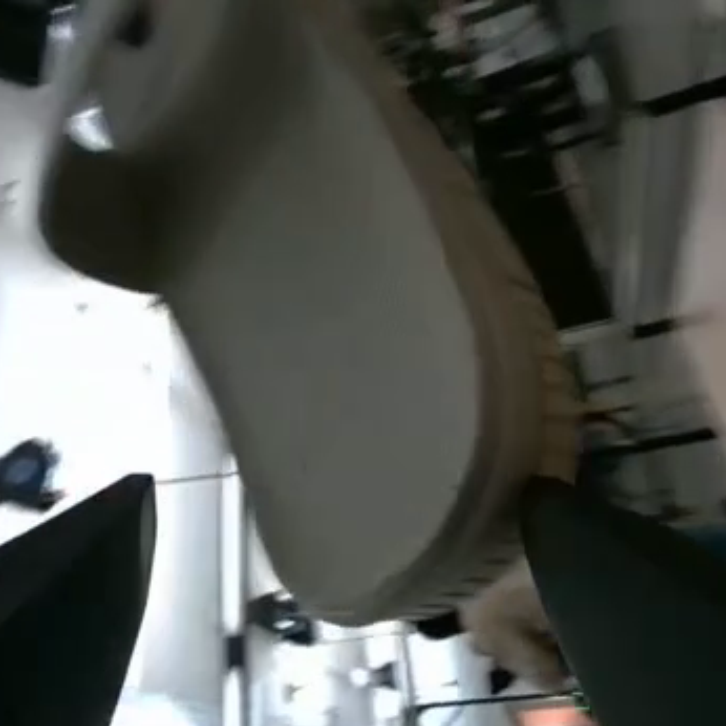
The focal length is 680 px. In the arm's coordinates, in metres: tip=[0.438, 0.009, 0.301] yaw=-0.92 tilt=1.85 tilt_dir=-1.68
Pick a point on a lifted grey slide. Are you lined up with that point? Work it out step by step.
Lifted grey slide: at (324, 359)
Where the gripper would land, going straight down: right of the image
Offset right in the image: about 0.025 m (as if seen from straight overhead; perspective puts the point's pixel left of the landing spot)
Offset up in the image: about -0.037 m
Image right, in the arm's axes = (cos(yaw), sin(yaw)) = (cos(-0.92), sin(-0.92)) = (0.606, -0.796)
Image up, in the arm's axes = (-sin(yaw), cos(yaw)) = (0.796, 0.606)
Move = offset right * image right + offset up * image up = 0.025 * (0.606, -0.796) + (-0.037) * (0.796, 0.606) = (-0.014, -0.042) m
New position = tip + move = (0.438, 0.009) + (-0.014, -0.042) = (0.424, -0.033) m
Distance to move = sqrt((-0.014)^2 + (-0.042)^2) = 0.044 m
Lined up (within 0.02 m)? 0.044 >= 0.02, so no
